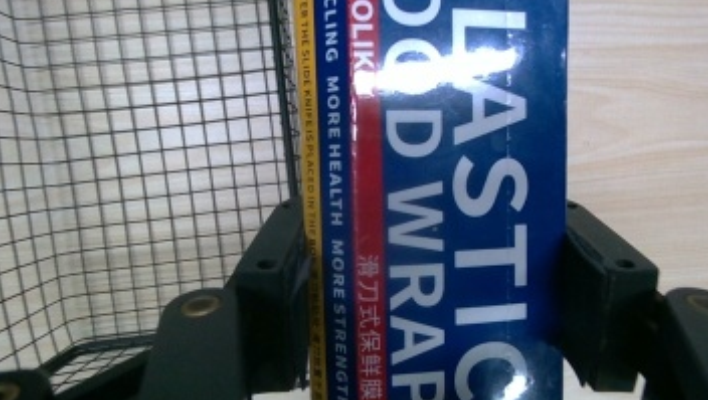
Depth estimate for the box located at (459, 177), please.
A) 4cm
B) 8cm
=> B
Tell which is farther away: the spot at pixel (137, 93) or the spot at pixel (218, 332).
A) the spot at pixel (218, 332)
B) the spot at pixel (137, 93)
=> B
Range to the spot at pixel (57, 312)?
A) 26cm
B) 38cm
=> A
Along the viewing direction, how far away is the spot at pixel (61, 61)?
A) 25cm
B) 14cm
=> A
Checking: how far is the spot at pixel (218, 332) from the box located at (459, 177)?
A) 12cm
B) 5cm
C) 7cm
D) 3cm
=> B
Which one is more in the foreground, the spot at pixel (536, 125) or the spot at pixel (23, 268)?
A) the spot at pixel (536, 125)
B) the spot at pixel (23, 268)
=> A
